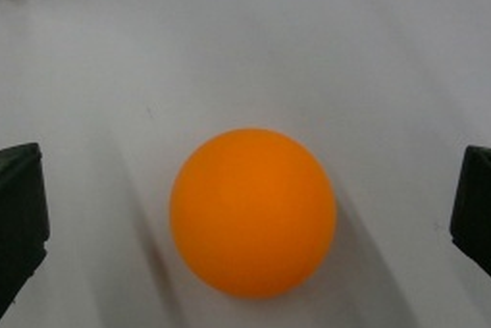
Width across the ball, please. Around 3.7cm across.
